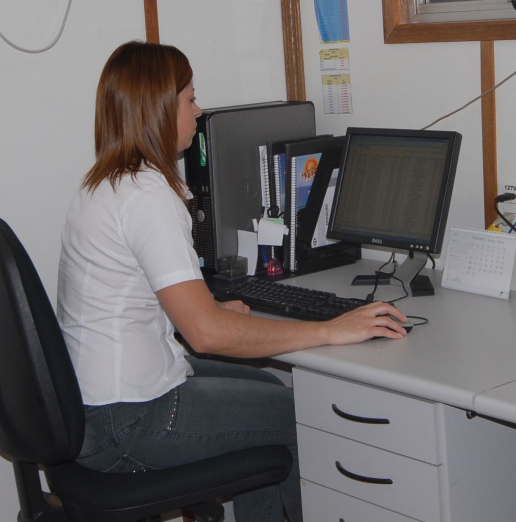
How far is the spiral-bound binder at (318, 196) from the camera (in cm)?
216.0
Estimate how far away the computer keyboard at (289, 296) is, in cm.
182.0
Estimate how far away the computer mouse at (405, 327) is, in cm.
163.5
